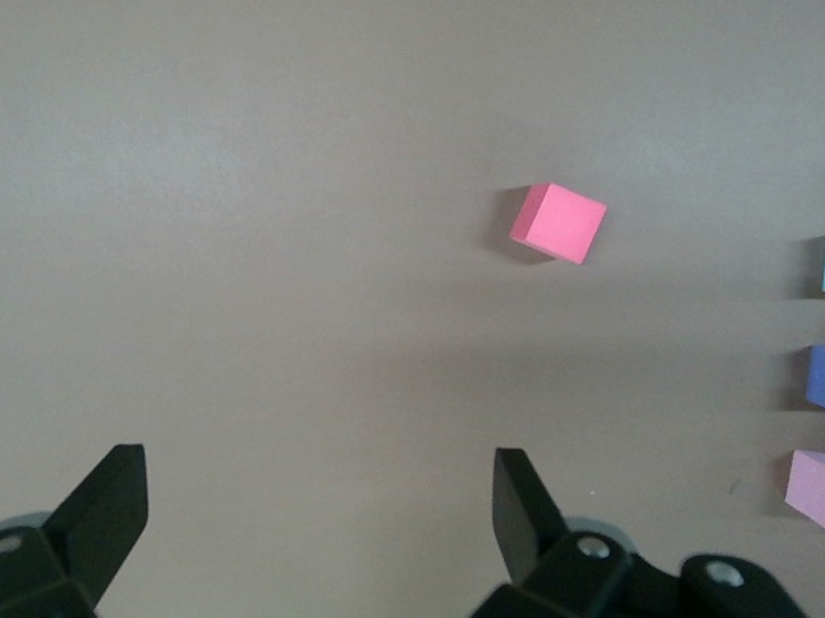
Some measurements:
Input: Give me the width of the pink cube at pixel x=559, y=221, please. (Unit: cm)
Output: Around 7.2 cm across.
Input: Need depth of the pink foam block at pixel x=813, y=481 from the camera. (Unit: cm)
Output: Roughly 61.1 cm from the viewpoint.
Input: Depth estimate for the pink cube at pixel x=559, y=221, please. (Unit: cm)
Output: Depth: 55.8 cm.
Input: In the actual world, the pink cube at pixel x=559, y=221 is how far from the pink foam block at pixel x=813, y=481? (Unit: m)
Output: About 0.395 m.
